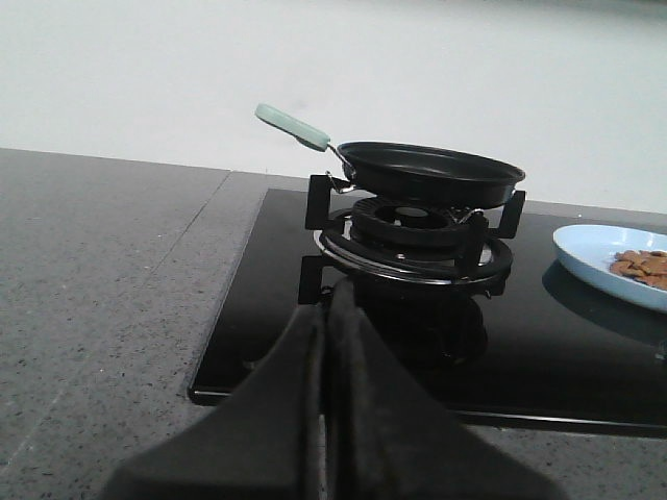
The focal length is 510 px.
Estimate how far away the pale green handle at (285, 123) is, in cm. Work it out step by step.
Physical size ≈ 6.0 cm
Endpoints: (257, 109), (328, 146)
Apparent size = √((328 - 257)² + (146 - 109)²) = 80 px
Distance from the camera = focal length · physical size / apparent size = 510 · 6.0 / 80 = 38.2 cm
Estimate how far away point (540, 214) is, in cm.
68.2
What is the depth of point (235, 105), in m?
0.70
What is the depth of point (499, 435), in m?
0.25
